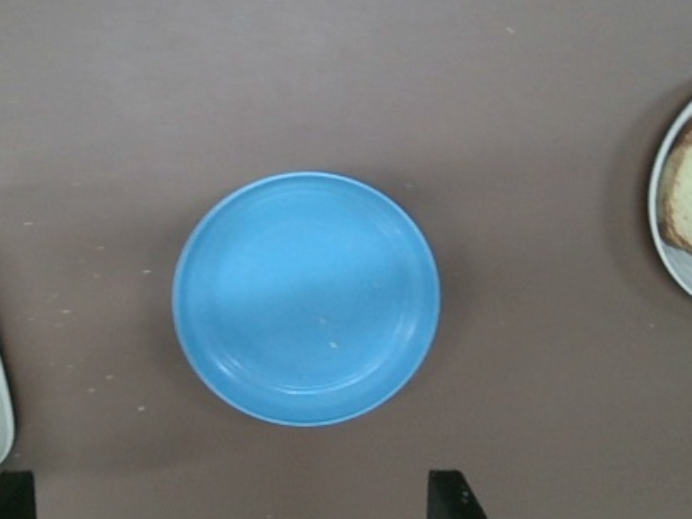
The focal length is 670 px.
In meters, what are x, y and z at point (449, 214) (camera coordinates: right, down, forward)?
(0.078, -0.035, 0.519)

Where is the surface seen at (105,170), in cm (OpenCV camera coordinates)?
(-18.1, -6.7, 48.2)

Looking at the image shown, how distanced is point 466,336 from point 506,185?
123 millimetres

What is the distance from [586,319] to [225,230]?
29.5 centimetres

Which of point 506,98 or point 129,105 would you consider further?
point 506,98

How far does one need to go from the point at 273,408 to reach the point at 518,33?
33.8 centimetres

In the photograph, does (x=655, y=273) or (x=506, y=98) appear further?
(x=655, y=273)

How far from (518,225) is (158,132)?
28.3 cm

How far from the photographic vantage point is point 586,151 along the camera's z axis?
519mm

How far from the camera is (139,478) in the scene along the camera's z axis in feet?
1.78

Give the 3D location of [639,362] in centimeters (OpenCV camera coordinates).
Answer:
(23.5, 8.2, 56.5)

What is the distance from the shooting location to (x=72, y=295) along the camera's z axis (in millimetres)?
501

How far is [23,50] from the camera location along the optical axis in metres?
0.46

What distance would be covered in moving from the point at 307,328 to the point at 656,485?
0.33m

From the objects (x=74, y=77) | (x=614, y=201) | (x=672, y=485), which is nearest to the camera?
(x=74, y=77)

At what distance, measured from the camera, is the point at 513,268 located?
535 millimetres

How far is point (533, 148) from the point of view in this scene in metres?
0.52

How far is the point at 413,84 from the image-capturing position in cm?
49.3

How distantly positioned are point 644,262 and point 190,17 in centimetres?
39.5

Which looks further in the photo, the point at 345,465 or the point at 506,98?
the point at 345,465

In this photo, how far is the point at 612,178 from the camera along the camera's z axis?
527 mm

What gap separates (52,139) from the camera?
0.47 m

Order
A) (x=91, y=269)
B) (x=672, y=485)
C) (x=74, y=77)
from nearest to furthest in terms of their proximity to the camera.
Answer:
(x=74, y=77), (x=91, y=269), (x=672, y=485)
